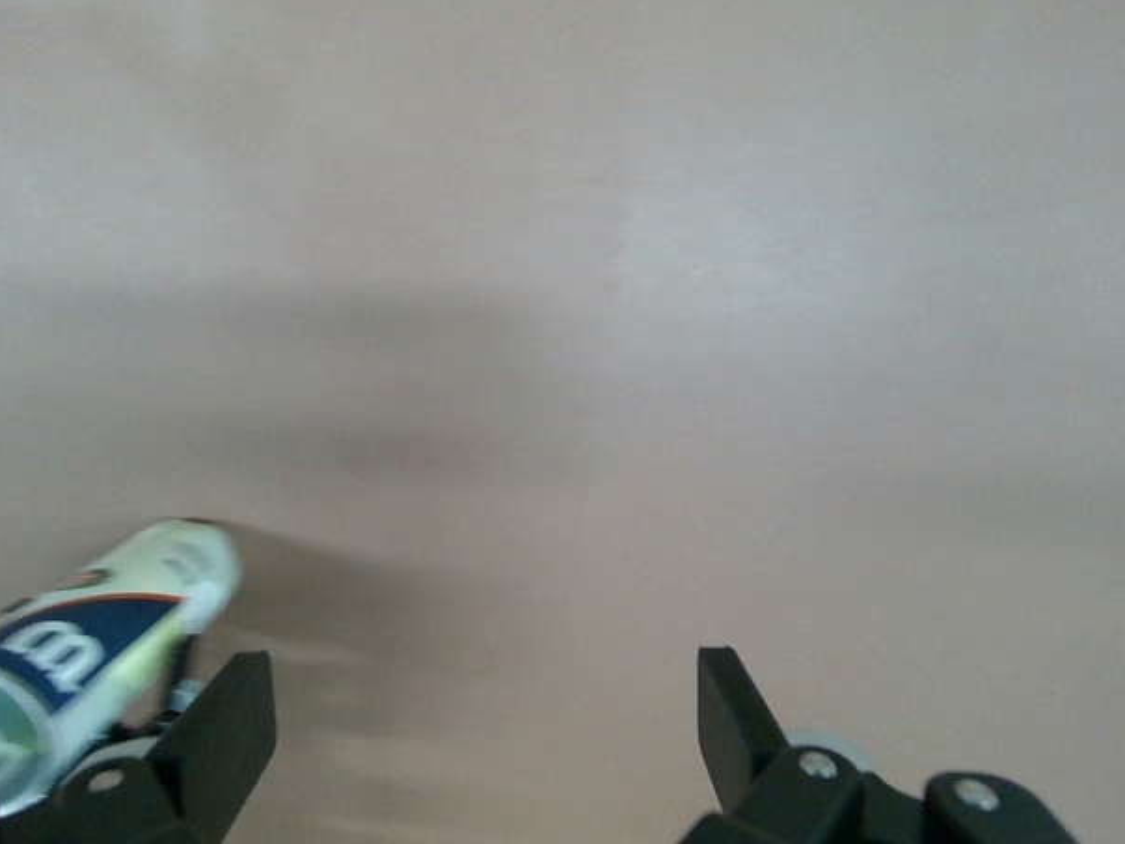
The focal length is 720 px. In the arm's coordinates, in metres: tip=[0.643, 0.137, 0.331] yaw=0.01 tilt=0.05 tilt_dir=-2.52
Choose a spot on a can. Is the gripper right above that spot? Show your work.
Can: at (73, 666)
Spot straight below the gripper: (533, 416)
Error right in the image ≈ -0.211 m
Error up in the image ≈ -0.087 m
Image right, in the arm's axes = (cos(yaw), sin(yaw)) = (cos(0.01), sin(0.01)) = (1.000, 0.010)
Image up, in the arm's axes = (-sin(yaw), cos(yaw)) = (-0.010, 1.000)
Move = error right × image right + error up × image up = -0.211 × (1.000, 0.010) + (-0.087) × (-0.010, 1.000) = (-0.210, -0.089) m
Target = tip + move = (0.643, 0.137) + (-0.210, -0.089) = (0.433, 0.048) m
Distance to move = √((-0.210)² + (-0.089)²) = 0.228 m
Lined up (within 0.02 m)? 0.228 ≥ 0.02, so no
